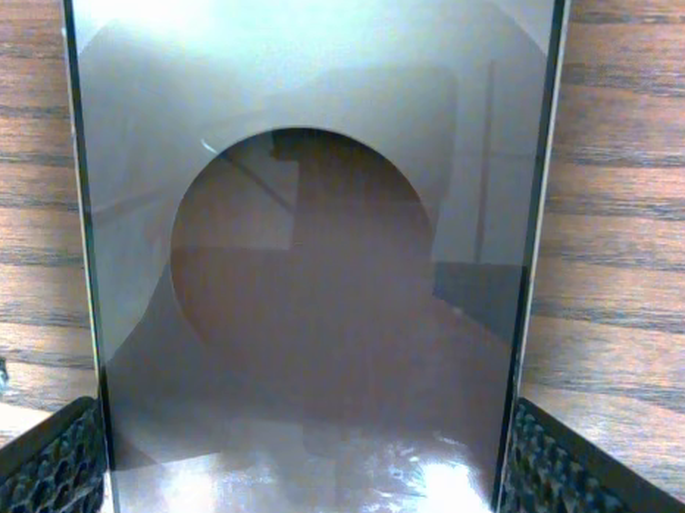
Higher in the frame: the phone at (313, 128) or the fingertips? The phone at (313, 128)
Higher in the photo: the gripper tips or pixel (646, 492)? The gripper tips
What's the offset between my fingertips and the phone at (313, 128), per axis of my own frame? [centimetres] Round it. Right 0 cm, up 6 cm, forward 1 cm
